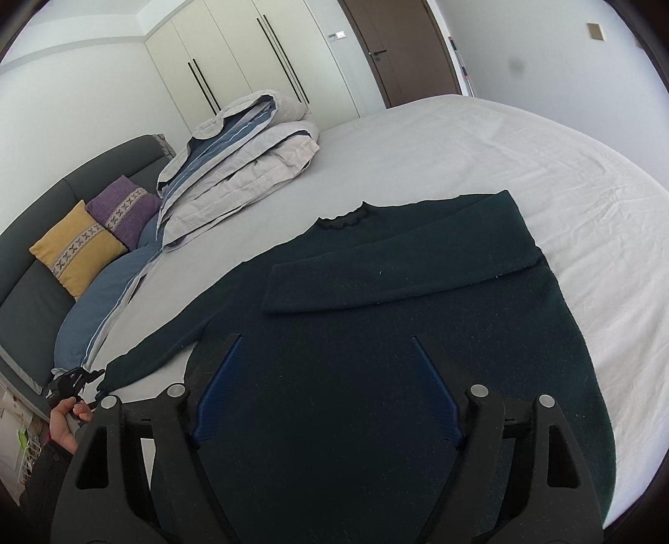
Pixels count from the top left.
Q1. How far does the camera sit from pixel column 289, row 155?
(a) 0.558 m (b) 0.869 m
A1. b

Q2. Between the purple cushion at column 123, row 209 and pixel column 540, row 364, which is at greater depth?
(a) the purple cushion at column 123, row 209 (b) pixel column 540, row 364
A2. a

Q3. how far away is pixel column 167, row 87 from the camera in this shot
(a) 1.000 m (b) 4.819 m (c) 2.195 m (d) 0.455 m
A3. c

